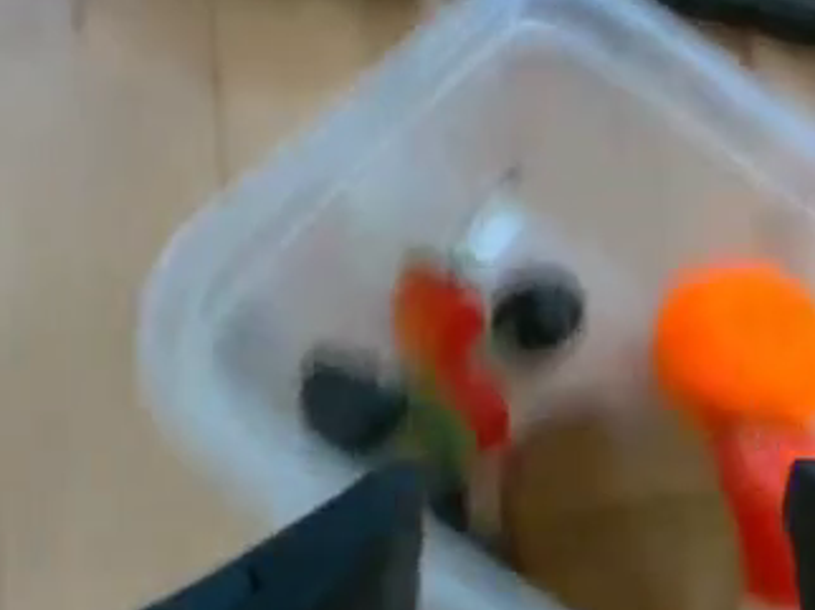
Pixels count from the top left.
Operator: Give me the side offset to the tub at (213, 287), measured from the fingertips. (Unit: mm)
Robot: 60 left
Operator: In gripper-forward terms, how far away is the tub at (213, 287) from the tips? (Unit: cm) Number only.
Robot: 2.9
